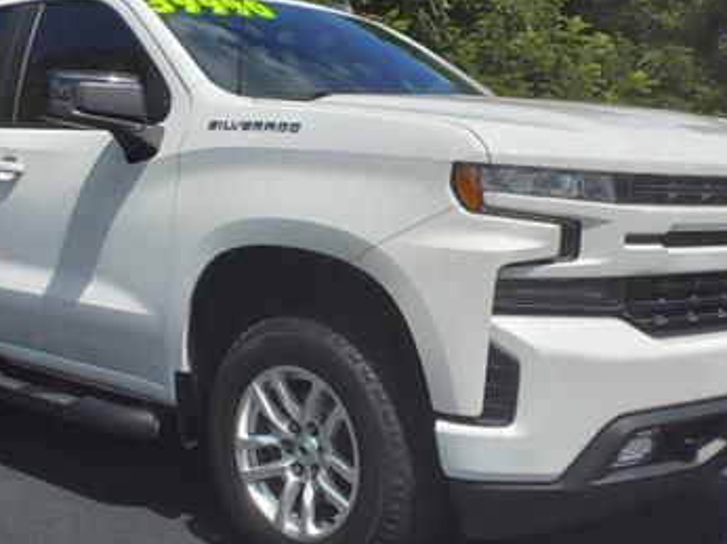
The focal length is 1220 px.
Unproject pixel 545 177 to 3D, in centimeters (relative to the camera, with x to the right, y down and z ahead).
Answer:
(46, -24, 319)

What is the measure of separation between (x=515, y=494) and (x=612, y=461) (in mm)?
268

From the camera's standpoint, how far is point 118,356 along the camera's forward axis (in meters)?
4.17

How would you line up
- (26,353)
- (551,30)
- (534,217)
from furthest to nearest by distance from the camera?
(551,30) > (26,353) > (534,217)

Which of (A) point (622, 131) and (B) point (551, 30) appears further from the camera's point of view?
(B) point (551, 30)

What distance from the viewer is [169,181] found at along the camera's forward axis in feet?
12.9

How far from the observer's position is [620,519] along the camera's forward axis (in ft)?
14.5

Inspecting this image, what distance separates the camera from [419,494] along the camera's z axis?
3.42 meters

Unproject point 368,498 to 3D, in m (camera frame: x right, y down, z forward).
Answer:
(0.01, 0.64, 3.44)

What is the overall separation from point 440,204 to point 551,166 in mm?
297

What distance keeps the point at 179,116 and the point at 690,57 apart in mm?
22502

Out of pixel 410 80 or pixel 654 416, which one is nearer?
pixel 654 416

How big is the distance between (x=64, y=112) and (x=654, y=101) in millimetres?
20876

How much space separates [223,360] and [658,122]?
59.7 inches

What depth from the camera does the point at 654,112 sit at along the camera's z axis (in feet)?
13.8

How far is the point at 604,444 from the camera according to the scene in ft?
10.6

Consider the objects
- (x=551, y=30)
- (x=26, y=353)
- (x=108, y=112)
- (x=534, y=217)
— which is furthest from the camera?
(x=551, y=30)

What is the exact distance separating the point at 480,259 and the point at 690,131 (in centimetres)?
92

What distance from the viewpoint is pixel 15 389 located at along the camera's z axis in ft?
14.7

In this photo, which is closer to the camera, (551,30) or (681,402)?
(681,402)

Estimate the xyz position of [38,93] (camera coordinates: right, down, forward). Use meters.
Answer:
(-1.24, -0.69, 4.61)

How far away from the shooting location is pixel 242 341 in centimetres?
376

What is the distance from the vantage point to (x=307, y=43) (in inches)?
181
